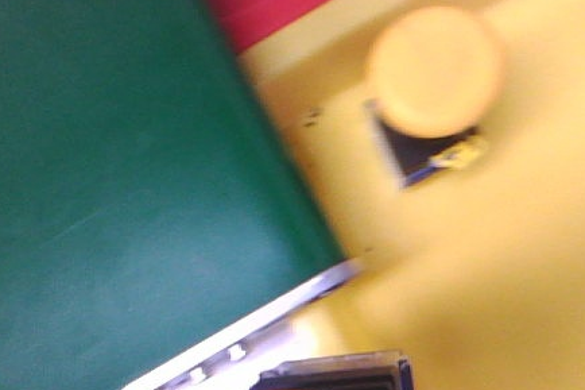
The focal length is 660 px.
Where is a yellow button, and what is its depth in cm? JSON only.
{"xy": [438, 61], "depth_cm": 19.4}
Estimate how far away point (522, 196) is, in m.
0.264
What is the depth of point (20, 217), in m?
0.210
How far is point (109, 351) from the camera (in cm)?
20.5
